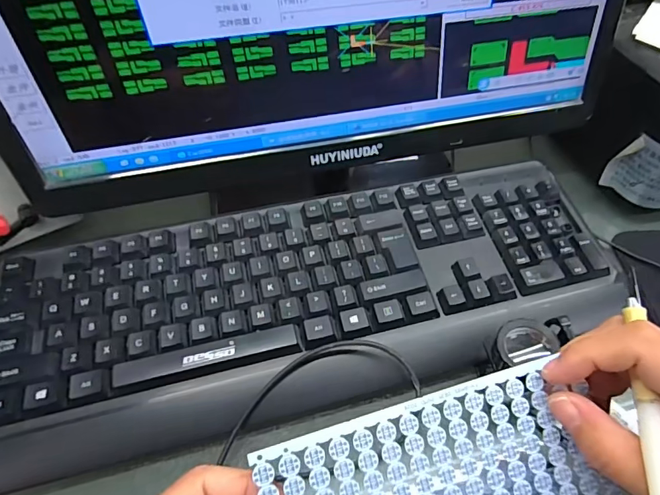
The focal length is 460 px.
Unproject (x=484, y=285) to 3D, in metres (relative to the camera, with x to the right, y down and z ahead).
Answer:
(0.112, 0.028, 0.319)

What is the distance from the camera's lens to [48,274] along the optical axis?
13.38 inches

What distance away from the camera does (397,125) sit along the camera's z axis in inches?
13.77

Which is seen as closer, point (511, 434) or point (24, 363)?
point (511, 434)

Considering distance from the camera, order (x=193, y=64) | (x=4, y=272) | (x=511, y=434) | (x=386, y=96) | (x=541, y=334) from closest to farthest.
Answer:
(x=511, y=434) → (x=541, y=334) → (x=193, y=64) → (x=4, y=272) → (x=386, y=96)

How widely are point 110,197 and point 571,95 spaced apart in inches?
14.83

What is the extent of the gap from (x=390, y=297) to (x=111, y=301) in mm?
188

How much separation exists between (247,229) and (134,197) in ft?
0.319

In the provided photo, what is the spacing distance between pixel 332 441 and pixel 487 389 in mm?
72

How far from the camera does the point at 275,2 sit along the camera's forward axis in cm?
28.5

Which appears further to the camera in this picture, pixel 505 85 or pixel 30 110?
pixel 505 85

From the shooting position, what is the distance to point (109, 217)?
0.429 metres

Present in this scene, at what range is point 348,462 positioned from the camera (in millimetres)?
187

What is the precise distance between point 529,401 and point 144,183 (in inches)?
12.50

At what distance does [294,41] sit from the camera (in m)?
0.302

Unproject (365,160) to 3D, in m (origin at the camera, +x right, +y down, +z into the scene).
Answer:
(0.030, -0.069, 0.360)

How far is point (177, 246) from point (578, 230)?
12.35 inches

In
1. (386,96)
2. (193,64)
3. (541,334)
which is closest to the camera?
(541,334)

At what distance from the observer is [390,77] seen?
52.2cm

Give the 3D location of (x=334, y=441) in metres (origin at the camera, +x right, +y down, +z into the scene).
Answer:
(0.003, 0.080, 0.188)

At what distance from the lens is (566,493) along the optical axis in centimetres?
19.3

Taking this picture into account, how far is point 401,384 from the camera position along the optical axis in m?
0.300

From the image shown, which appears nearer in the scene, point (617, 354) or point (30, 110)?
point (617, 354)
